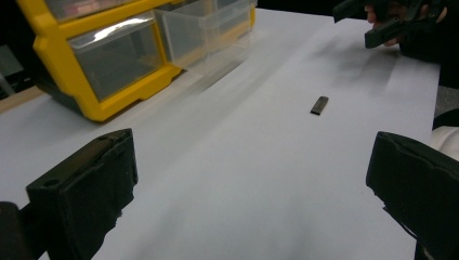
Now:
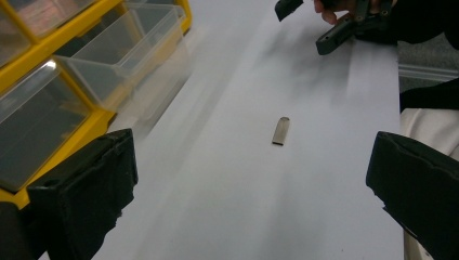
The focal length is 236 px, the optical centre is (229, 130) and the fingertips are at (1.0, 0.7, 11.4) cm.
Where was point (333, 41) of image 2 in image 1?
[381, 35]
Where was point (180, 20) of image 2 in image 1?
[252, 4]
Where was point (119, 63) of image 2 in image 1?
[205, 16]
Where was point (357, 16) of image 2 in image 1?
[406, 17]
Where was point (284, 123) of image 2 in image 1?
[323, 100]
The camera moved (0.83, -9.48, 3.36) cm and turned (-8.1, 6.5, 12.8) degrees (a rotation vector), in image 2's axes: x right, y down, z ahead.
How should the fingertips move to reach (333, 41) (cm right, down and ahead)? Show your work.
Match in image 1: (381, 35)
Lens distortion: small
With the camera's turn undone = (381, 35) rotated by (8.1, -6.5, -12.8) degrees = (328, -29)
Disparity in y = -29 − 41 = -70 px
Pixels from centre = -29 − 130 = -159 px
Depth = (focal length × move down − pixels from centre × move ahead) ÷ disparity = (236 × (-9.48) − (-159) × 3.36) ÷ (-70) = (-2237.28 − (-534.24)) ÷ (-70) = -1703.04 ÷ (-70) = 24.3 cm
Right of the camera = (x − centre x) × depth ÷ focal length = (333 − 229) × 24.3 ÷ 236 = 10.7 cm
Down from the camera = (y − centre y) × depth ÷ focal length = (41 − 130) × 24.3 ÷ 236 = -9.2 cm
Offset = (right, down, depth) − fingertips = (10.7, -9.2, 24.3) − (1.0, 0.7, 11.4) = (9.7, -9.9, 12.9) cm
Would closing now pinch that exact spot? no
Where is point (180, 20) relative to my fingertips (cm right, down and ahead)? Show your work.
Match in image 1: (252, 4)
Lens distortion: small
With the camera's turn undone = (252, 4) rotated by (8.1, -6.5, -12.8) degrees = (191, -42)
Disparity in y = -42 − 20 = -62 px
Pixels from centre = -42 − 130 = -172 px
Depth = (focal length × move down − pixels from centre × move ahead) ÷ disparity = (236 × (-9.48) − (-172) × 3.36) ÷ (-62) = (-2237.28 − (-577.92)) ÷ (-62) = -1659.36 ÷ (-62) = 26.8 cm
Right of the camera ≈ -5.7 cm
Down from the camera ≈ -12.6 cm
Offset = (right, down, depth) − fingertips = (-5.7, -12.6, 26.8) − (1.0, 0.7, 11.4) = (-6.7, -13.3, 15.4) cm
Would closing now pinch that exact spot? no
